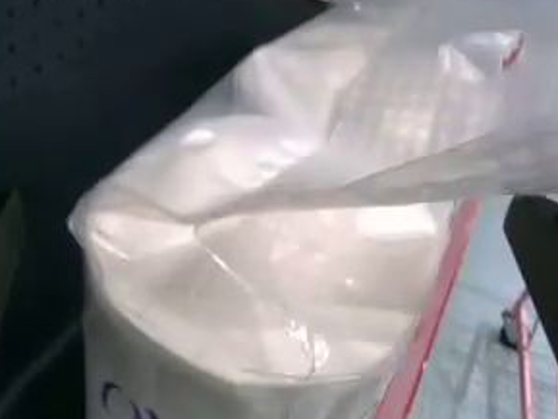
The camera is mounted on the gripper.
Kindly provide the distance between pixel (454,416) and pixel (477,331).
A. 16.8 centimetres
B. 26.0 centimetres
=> B.
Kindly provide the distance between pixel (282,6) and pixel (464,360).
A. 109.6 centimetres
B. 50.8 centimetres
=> A.
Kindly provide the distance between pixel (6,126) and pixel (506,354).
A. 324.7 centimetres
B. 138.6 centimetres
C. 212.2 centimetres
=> B.
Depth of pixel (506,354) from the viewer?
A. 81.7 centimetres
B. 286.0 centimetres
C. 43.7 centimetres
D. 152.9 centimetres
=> D.
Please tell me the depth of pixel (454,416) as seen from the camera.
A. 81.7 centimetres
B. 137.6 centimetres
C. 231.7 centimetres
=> B.
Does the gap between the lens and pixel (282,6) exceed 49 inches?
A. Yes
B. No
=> B.
